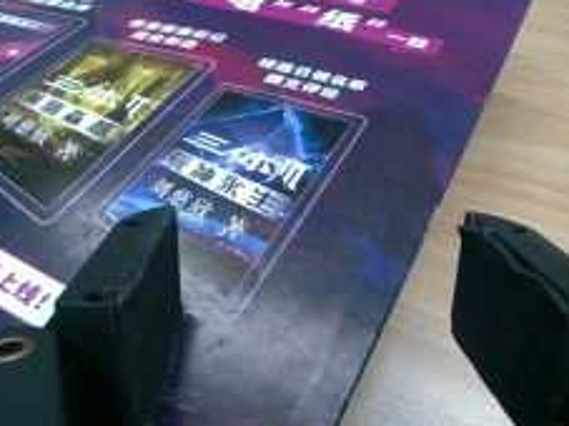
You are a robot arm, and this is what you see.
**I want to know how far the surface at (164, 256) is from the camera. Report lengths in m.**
0.085 meters

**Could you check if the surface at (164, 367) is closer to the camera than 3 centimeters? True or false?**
False

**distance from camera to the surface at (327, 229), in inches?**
4.4 inches

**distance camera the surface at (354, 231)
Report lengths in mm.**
112 millimeters

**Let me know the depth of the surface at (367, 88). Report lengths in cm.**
16.0 centimeters

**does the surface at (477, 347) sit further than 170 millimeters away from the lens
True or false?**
False

